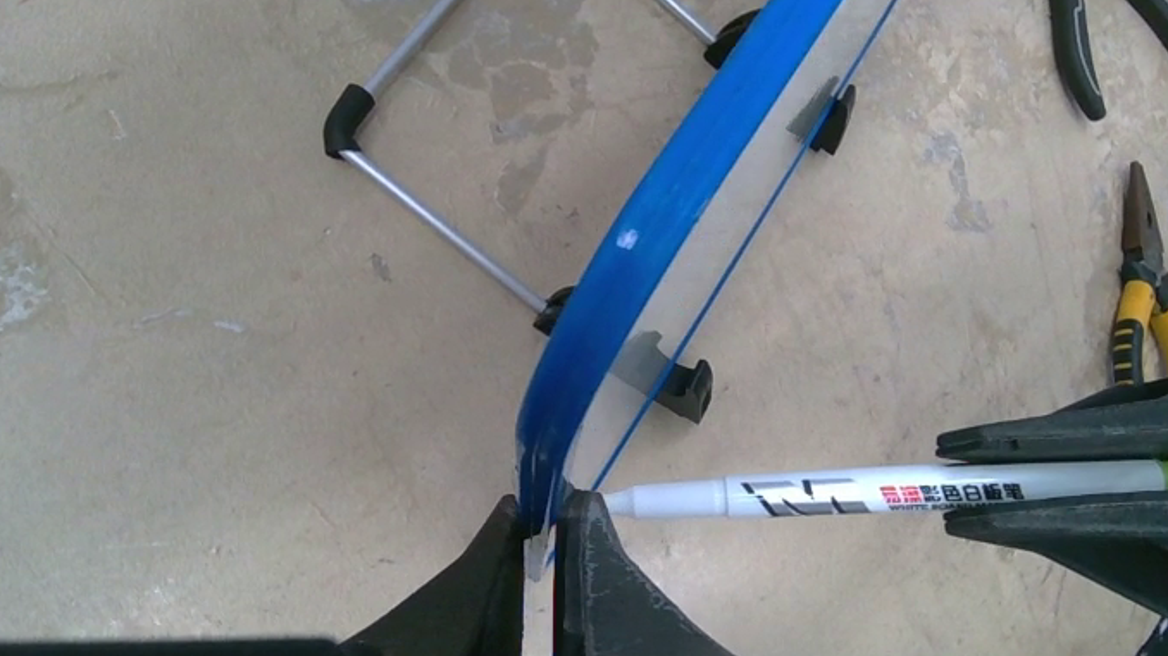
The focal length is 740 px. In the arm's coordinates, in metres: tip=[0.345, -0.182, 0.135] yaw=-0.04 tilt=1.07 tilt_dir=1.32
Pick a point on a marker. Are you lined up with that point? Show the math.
Marker: pixel (931, 488)
Going straight down, the gripper lands at: (446, 513)
Error right in the picture ~ 0.077 m
Error up in the picture ~ 0.004 m
Picture right, in the arm's axes = (cos(yaw), sin(yaw)) = (cos(-0.04), sin(-0.04)) = (0.999, -0.040)
Picture up, in the arm's axes = (-sin(yaw), cos(yaw)) = (0.040, 0.999)
Move = error right * picture right + error up * picture up = 0.077 * (0.999, -0.040) + 0.004 * (0.040, 0.999) = (0.077, 0.001) m
New position = tip + move = (0.345, -0.182) + (0.077, 0.001) = (0.422, -0.181) m
Distance to move = sqrt(0.077**2 + 0.001**2) = 0.077 m
Lined up (within 0.02 m)? 0.077 >= 0.02, so no
